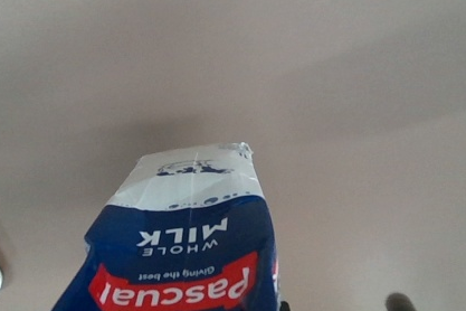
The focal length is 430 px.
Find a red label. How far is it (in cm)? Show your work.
Location: (117, 297)
Edge pixels: (91, 293), (253, 279)
Span in pixels = sqrt((253 - 91)^2 + (293 - 279)^2) = 163 px
Physical span ≈ 4.9 cm
Distance = focal length * physical span / span in pixels = 430 * 4.9 / 163 = 12.9 cm
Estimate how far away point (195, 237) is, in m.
0.158
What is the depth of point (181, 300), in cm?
12.5
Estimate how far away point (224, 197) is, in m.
0.189
